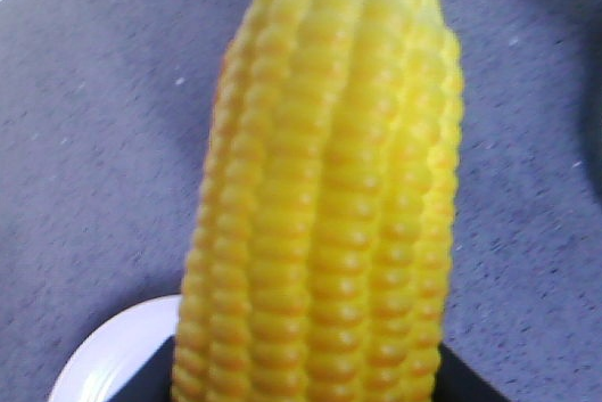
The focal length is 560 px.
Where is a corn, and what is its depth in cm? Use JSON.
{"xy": [306, 358], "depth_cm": 8.1}
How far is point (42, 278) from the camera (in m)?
0.403
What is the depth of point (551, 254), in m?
0.304
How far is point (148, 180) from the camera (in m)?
0.389
